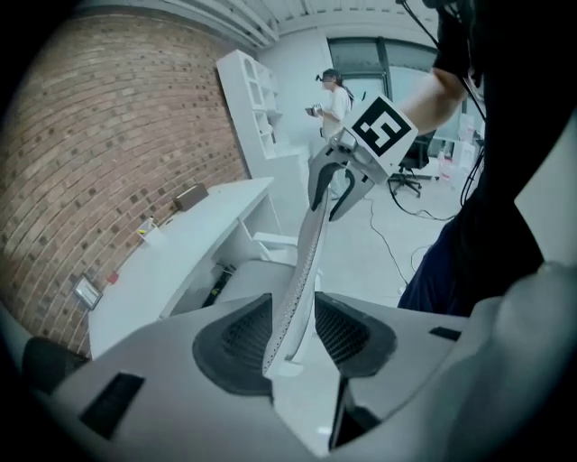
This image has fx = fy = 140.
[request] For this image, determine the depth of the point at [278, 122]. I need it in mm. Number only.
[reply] 1749
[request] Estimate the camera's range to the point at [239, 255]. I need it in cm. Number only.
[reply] 88.0
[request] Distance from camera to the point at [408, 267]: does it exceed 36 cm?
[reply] Yes.
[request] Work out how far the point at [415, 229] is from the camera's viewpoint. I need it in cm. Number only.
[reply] 110.7
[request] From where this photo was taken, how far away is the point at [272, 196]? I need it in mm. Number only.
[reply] 1539
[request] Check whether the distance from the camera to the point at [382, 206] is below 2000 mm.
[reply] Yes.
